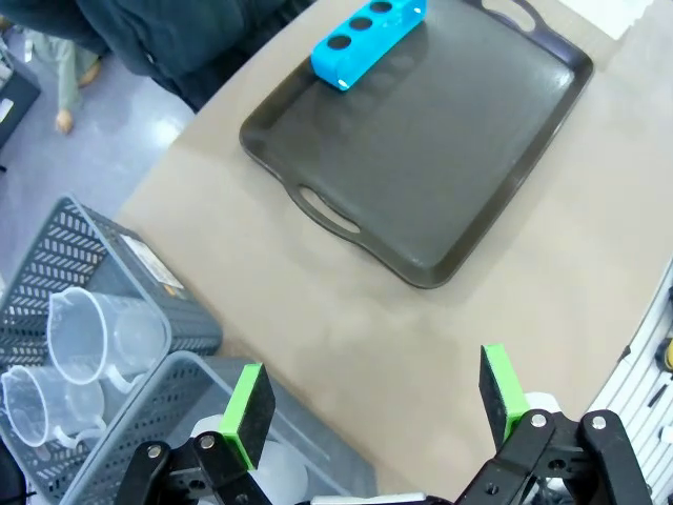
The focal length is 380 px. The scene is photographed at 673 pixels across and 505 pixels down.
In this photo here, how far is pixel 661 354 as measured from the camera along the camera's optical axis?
438 mm

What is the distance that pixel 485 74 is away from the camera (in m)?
0.413

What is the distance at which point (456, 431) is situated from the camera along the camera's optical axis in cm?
35.9

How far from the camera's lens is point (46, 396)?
310 millimetres

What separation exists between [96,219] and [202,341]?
171 millimetres

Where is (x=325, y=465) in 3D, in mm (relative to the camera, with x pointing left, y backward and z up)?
(11, -271, -163)

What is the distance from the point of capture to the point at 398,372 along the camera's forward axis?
14.88 inches

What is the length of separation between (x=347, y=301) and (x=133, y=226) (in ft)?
0.972

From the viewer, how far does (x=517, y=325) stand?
0.368 m

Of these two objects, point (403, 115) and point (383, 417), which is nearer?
point (383, 417)

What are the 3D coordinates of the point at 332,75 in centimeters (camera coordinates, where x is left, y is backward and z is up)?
(0.7, -40.0, 20.8)

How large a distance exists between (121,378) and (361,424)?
0.247m

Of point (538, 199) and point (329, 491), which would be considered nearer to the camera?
point (329, 491)

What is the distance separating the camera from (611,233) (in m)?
0.366

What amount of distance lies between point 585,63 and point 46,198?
2302mm

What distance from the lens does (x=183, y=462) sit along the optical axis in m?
0.086

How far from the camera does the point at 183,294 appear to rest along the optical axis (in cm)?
39.2

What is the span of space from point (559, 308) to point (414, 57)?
13.59 inches

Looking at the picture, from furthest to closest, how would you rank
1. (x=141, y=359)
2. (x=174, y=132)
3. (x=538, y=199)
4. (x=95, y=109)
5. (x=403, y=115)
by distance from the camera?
(x=95, y=109) > (x=174, y=132) > (x=403, y=115) > (x=538, y=199) > (x=141, y=359)

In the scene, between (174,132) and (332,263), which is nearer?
(332,263)

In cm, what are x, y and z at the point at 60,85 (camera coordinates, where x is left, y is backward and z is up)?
(151.3, -152.0, 93.8)

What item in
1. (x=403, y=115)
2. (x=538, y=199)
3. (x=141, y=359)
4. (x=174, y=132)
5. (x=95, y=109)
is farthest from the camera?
(x=95, y=109)

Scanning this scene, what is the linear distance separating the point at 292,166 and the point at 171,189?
16.2 centimetres
